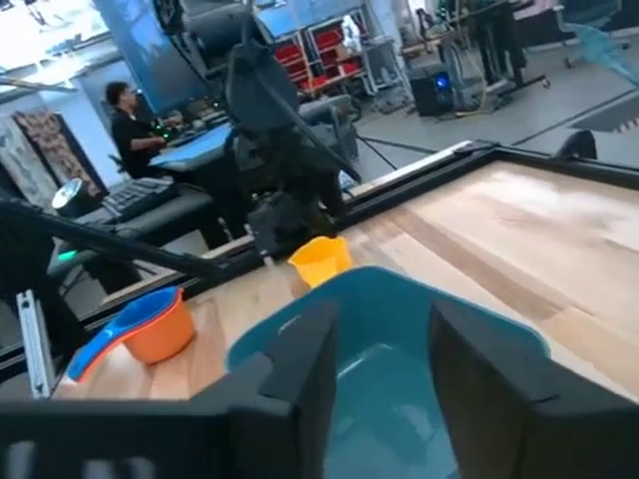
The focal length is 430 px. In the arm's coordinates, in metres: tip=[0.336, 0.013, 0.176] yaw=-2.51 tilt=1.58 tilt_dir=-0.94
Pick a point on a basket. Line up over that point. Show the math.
Basket: at (378, 286)
Going straight down, the gripper lands: below the picture
Offset right in the picture ≈ -0.023 m
Offset up in the picture ≈ 0.236 m
Picture right, in the arm's axes = (cos(yaw), sin(yaw)) = (cos(-2.51), sin(-2.51)) = (-0.807, -0.590)
Picture up, in the arm's axes = (-sin(yaw), cos(yaw)) = (0.590, -0.807)
Move = offset right × picture right + offset up × picture up = -0.023 × (-0.807, -0.590) + 0.236 × (0.590, -0.807) = (0.158, -0.177) m
Target = tip + move = (0.336, 0.013) + (0.158, -0.177) = (0.494, -0.164) m
Distance to move = √(0.158² + (-0.177)²) = 0.237 m
Already lined up (within 0.02 m)? 0.237 ≥ 0.02, so no
